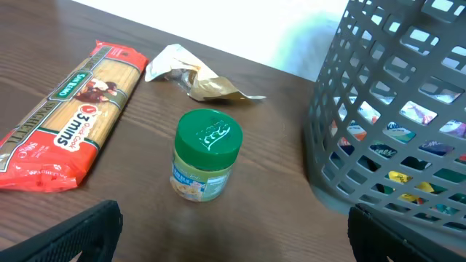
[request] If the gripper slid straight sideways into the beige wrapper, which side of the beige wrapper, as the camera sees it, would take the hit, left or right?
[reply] right
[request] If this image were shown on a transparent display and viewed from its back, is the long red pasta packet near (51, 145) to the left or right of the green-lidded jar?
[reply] right
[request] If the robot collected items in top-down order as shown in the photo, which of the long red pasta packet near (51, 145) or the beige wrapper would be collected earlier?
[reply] the beige wrapper
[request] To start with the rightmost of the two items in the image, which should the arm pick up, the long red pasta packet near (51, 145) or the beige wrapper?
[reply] the beige wrapper
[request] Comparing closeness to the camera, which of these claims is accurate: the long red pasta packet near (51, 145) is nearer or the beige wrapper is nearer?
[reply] the long red pasta packet is nearer
